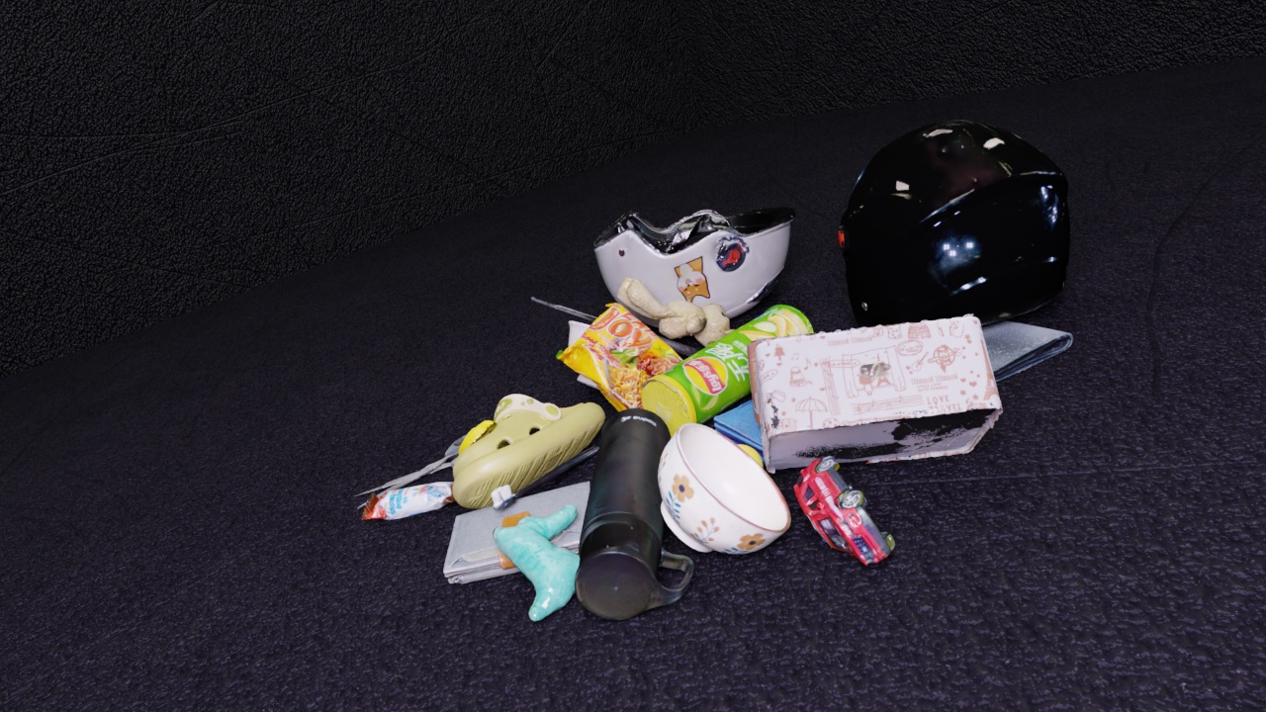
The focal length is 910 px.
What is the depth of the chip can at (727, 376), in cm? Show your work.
Edge pixels: (651, 411), (808, 318)
Real size across the line of sight ≈ 19.8 cm
Size in the image = √((808 − 651)² + (411 − 318)²) = 182 px
Depth = focal length × real size / size in the image = 910 × 19.8 / 182 = 99.0 cm
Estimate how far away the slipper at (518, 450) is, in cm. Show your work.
Edge pixels: (452, 496), (600, 405)
Real size across the line of sight ≈ 17.3 cm
Size in the image = √((600 − 452)² + (496 − 405)²) = 174 px
Depth = focal length × real size / size in the image = 910 × 17.3 / 174 = 90.5 cm
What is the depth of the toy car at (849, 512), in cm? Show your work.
Edge pixels: (802, 468), (880, 561)
Real size across the line of sight ≈ 9.1 cm
Size in the image = √((880 − 802)² + (561 − 468)²) = 121 px
Depth = focal length × real size / size in the image = 910 × 9.1 / 121 = 68.4 cm
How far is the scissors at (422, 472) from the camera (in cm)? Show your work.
Edge pixels: (360, 495), (464, 437)
Real size across the line of sight ≈ 13.4 cm
Size in the image = √((464 − 360)² + (495 − 437)²) = 119 px
Depth = focal length × real size / size in the image = 910 × 13.4 / 119 = 102.5 cm
